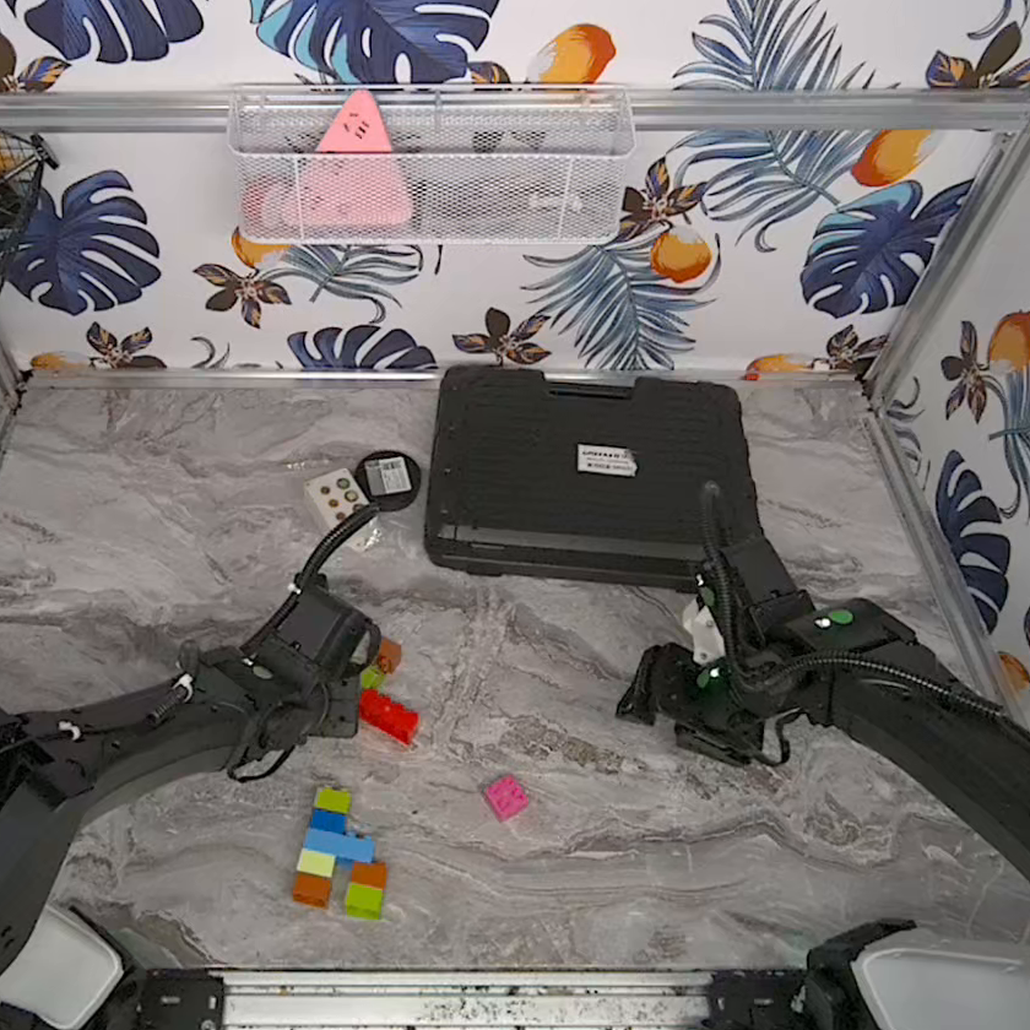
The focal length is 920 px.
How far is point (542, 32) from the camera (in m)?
0.911
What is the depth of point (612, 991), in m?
0.790
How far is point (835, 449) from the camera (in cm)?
117.7
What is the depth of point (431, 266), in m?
1.146
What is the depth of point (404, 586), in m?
1.036
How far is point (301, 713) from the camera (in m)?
0.690
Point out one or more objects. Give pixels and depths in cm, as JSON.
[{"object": "lime green lego brick", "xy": [363, 903], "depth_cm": 80.8}, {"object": "black plastic tool case", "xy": [520, 473], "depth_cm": 105.2}, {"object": "pink triangle card", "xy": [351, 182], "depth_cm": 92.5}, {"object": "black round tape measure", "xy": [389, 478], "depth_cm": 111.3}]
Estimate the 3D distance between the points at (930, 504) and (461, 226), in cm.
72.3
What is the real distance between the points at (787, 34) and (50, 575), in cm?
97.3
